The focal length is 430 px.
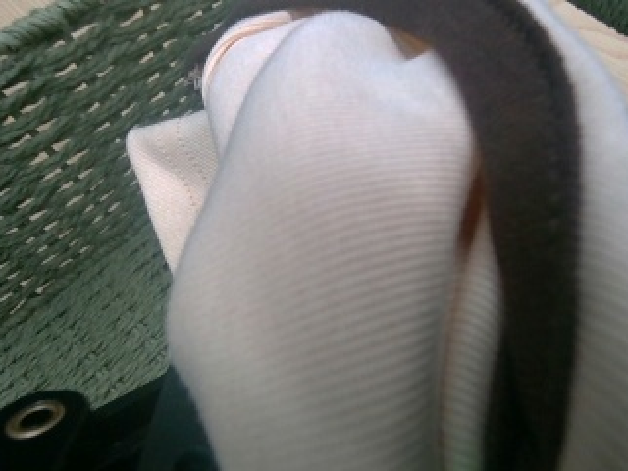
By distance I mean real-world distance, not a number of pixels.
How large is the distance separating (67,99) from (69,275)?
0.099 m

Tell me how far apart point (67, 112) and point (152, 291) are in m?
0.094

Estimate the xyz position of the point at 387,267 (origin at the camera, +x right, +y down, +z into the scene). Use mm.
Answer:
(9, 4, 54)

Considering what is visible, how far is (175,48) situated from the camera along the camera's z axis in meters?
0.175

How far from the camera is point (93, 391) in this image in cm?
19.7

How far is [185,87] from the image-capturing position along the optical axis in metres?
0.192

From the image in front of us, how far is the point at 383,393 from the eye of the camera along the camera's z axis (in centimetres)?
5.2

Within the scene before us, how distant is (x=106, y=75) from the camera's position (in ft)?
0.524

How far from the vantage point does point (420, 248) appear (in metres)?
0.055

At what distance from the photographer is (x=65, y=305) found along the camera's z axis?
8.41 inches

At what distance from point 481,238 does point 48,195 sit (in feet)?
0.572

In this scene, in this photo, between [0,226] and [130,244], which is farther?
[130,244]

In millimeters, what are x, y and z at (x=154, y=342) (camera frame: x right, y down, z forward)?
(-76, 51, 206)

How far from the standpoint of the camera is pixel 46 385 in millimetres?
199

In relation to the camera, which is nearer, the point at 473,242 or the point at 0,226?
the point at 473,242

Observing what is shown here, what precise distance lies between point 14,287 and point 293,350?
194 mm

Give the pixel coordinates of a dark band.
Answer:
[540, 209]

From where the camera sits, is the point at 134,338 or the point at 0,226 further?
the point at 134,338
